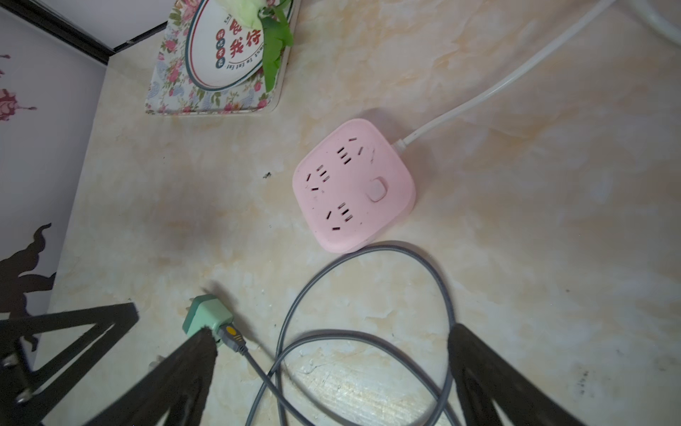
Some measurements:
In this image, the green plug at (209, 314) sits on the gripper's left.
